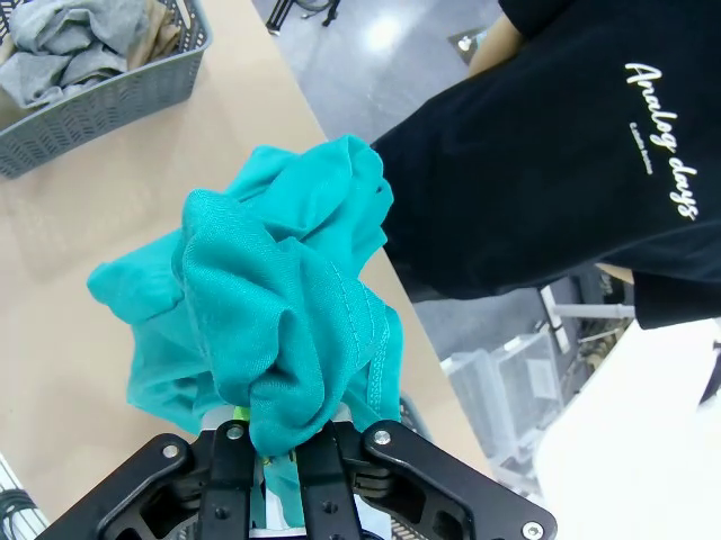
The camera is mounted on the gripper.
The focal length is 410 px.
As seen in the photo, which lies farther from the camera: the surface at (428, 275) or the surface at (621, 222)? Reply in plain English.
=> Measured from the camera, the farther of the surface at (428, 275) and the surface at (621, 222) is the surface at (428, 275).
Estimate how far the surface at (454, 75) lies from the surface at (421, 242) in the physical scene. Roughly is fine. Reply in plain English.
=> The direct distance between the surface at (421, 242) and the surface at (454, 75) works out to 62 inches.
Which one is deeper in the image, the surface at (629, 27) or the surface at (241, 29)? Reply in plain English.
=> Comparing the surface at (629, 27) and the surface at (241, 29), the more distant object is the surface at (241, 29).
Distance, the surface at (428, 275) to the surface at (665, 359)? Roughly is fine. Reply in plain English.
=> As the crow flies, the surface at (428, 275) to the surface at (665, 359) is 35 inches.
